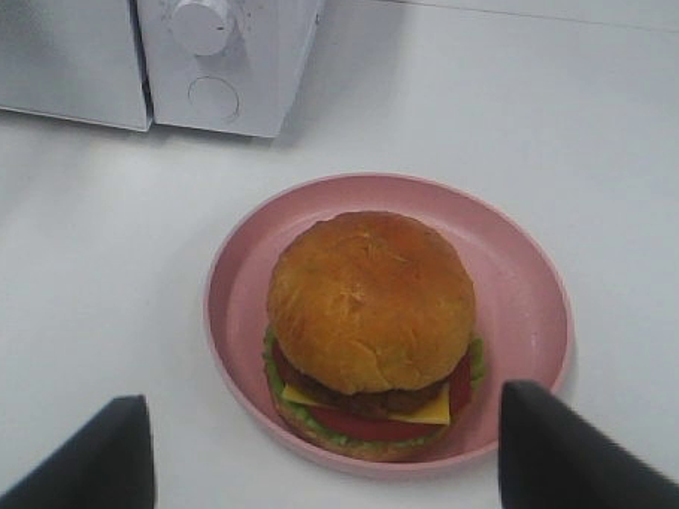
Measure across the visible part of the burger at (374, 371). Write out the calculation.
Physical size ≈ 12.2 cm
Edge pixels: (374, 211), (374, 460)
Apparent size = 460 - 211 = 249 px
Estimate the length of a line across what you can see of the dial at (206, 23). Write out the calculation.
Physical size ≈ 3.6 cm
Edge pixels: (175, 8), (230, 35)
Apparent size = sqrt((230 - 175)^2 + (35 - 8)^2) = 61 px
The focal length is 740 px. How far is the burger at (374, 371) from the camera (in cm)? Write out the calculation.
Depth = focal length * physical size / apparent size = 740 * 12.2 / 249 = 36.3 cm
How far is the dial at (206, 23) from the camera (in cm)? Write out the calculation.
Depth = focal length * physical size / apparent size = 740 * 3.6 / 61 = 43.7 cm
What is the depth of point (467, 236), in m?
0.483
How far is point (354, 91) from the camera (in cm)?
60.4
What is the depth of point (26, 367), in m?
0.416
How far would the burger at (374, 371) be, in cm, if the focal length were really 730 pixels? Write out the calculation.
Depth = focal length * physical size / apparent size = 730 * 12.2 / 249 = 35.8 cm
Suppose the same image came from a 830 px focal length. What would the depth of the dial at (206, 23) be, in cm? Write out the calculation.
Depth = focal length * physical size / apparent size = 830 * 3.6 / 61 = 49.0 cm
